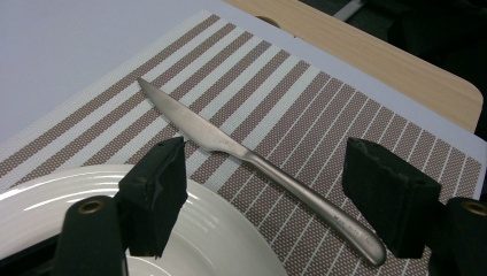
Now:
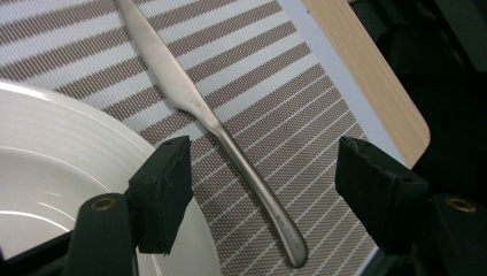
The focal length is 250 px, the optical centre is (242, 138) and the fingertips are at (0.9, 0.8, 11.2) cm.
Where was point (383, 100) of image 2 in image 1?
[405, 78]
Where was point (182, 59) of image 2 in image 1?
[203, 113]
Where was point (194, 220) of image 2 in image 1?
[242, 236]
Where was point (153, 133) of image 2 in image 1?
[197, 178]
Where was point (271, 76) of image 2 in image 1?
[282, 97]
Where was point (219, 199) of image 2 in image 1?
[273, 217]
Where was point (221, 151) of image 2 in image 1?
[259, 174]
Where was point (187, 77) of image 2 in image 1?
[211, 124]
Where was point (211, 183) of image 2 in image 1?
[260, 205]
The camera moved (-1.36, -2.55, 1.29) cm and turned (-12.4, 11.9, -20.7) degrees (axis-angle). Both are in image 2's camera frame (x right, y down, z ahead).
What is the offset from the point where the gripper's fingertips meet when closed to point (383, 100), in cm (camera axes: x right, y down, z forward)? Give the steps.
Same point in image 1: (405, 78)
Lens distortion: small
With the camera's turn undone = (405, 78) rotated by (12.4, -11.9, 20.7) degrees = (364, 79)
Disparity in y = 79 − 100 = -21 px
Pixels from centre = 79 − 138 = -59 px
Depth = (focal length × move down − pixels from centre × move ahead) / disparity = (250 × (-2.55) − (-59) × 1.29) / (-21) = (-637.5 − (-76.11)) / (-21) = -561.39 / (-21) = 26.7 cm
Right of the camera = (x − centre x) × depth / focal length = (383 − 242) × 26.7 / 250 = 15.1 cm
Down from the camera = (y − centre y) × depth / focal length = (100 − 138) × 26.7 / 250 = -4.1 cm
From the fingertips = (right, down, depth) − fingertips = (15.1, -4.1, 26.7) − (0.9, 0.8, 11.2) = (14.2, -4.9, 15.5) cm
Between the fingers? no
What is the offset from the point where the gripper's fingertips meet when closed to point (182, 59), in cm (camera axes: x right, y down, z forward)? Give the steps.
Same point in image 1: (203, 113)
Lens distortion: small
With the camera's turn undone = (203, 113) rotated by (12.4, -11.9, 20.7) degrees = (168, 31)
Disparity in y = 31 − 59 = -28 px
Pixels from centre = 31 − 138 = -107 px
Depth = (focal length × move down − pixels from centre × move ahead) / disparity = (250 × (-2.55) − (-107) × 1.29) / (-28) = (-637.5 − (-138.03)) / (-28) = -499.47 / (-28) = 17.8 cm
Right of the camera = (x − centre x) × depth / focal length = (182 − 242) × 17.8 / 250 = -4.3 cm
Down from the camera = (y − centre y) × depth / focal length = (59 − 138) × 17.8 / 250 = -5.6 cm
From the fingertips = (right, down, depth) − fingertips = (-4.3, -5.6, 17.8) − (0.9, 0.8, 11.2) = (-5.2, -6.4, 6.6) cm
Between the fingers? no
